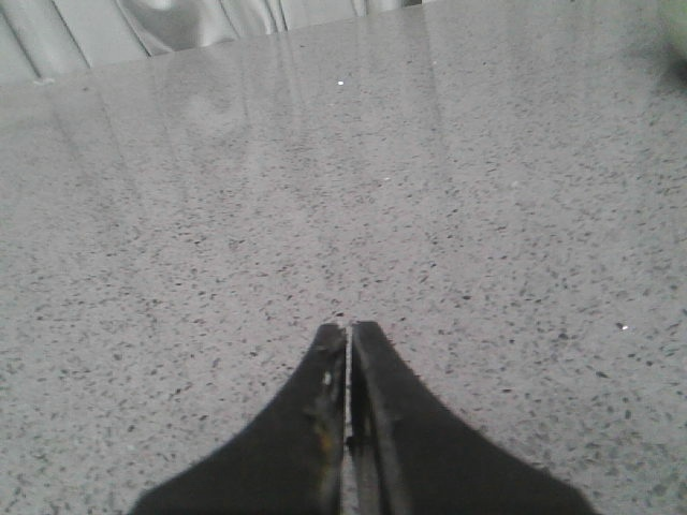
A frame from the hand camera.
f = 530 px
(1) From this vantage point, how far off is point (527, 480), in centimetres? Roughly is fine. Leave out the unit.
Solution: 6
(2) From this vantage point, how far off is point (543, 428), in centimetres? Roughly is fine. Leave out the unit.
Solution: 15
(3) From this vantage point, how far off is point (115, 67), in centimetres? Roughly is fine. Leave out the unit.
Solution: 59
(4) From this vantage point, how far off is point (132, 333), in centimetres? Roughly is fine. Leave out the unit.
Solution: 21
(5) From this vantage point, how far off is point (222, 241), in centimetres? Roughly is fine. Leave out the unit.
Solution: 25
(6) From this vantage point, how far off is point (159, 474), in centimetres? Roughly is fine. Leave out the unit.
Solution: 15
